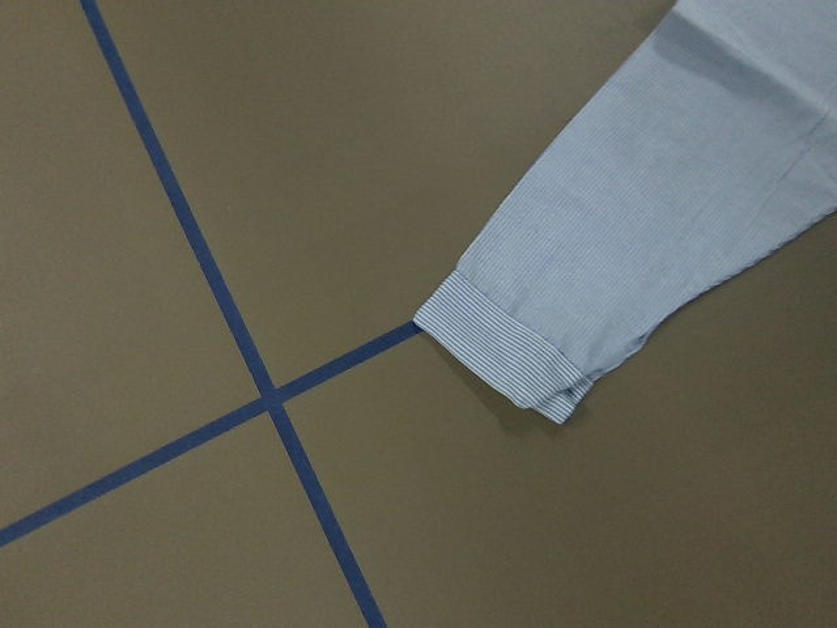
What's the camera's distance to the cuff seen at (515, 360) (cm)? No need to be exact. 38 cm
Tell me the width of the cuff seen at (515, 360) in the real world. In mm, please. 43 mm
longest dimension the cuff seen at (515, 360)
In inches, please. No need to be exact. 4 in
